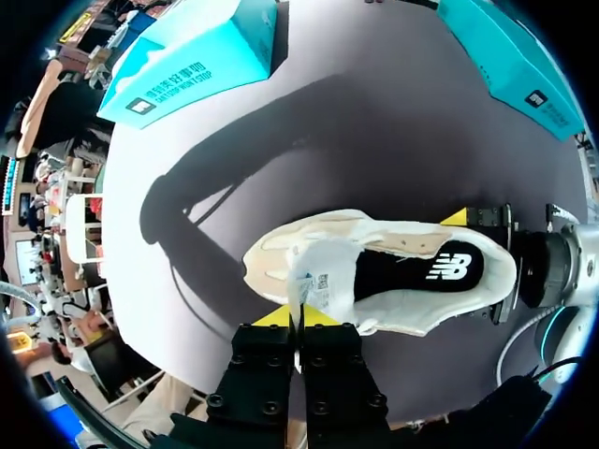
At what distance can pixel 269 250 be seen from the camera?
19.2cm

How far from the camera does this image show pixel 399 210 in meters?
0.22

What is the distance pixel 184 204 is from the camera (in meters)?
0.29

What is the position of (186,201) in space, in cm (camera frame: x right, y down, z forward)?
(-18.4, -4.6, 29.0)

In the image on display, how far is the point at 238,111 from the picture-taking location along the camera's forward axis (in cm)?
26.4

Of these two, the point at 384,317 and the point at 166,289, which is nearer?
the point at 384,317

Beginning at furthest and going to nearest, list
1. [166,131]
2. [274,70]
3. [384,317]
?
[166,131] → [274,70] → [384,317]

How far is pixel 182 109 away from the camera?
29.2 centimetres

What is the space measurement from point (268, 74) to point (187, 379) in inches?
26.14

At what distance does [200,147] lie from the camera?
281 mm

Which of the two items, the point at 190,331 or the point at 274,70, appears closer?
the point at 274,70

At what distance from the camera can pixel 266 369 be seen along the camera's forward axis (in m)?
0.06

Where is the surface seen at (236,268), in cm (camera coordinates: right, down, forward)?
(-8.8, 5.7, 27.2)

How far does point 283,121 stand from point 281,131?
0.02 meters

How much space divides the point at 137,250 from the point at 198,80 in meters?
0.37

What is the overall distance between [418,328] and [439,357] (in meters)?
0.18

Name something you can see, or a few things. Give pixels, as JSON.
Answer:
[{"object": "floppy tongue", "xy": [318, 284]}]

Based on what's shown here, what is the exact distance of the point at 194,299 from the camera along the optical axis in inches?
11.64
